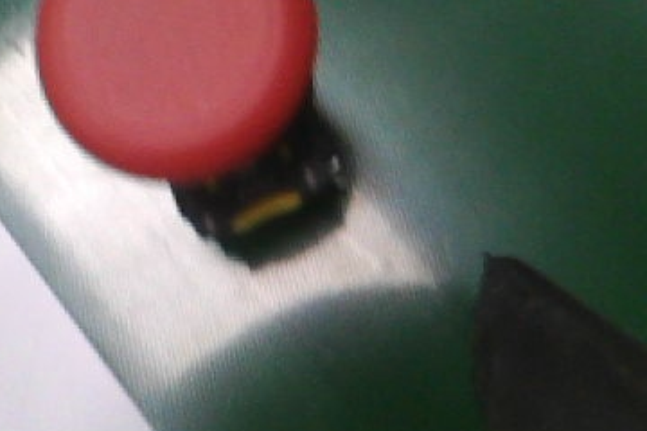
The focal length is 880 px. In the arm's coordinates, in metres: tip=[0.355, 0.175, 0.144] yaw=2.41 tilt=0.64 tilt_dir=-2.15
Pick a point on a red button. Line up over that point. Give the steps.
Red button: at (178, 13)
Where the gripper would land: (252, 336)
Error right in the picture ≈ -0.002 m
Error up in the picture ≈ 0.038 m
Picture right, in the arm's axes = (cos(yaw), sin(yaw)) = (cos(2.41), sin(2.41)) = (-0.744, 0.668)
Picture up, in the arm's axes = (-sin(yaw), cos(yaw)) = (-0.668, -0.744)
Move = error right · picture right + error up · picture up = -0.002 · (-0.744, 0.668) + 0.038 · (-0.668, -0.744) = (-0.024, -0.030) m
Goal = tip + move = (0.355, 0.175) + (-0.024, -0.030) = (0.331, 0.145) m
Distance to move = √((-0.024)² + (-0.030)²) = 0.038 m
Already lined up (within 0.02 m)? 0.038 ≥ 0.02, so no
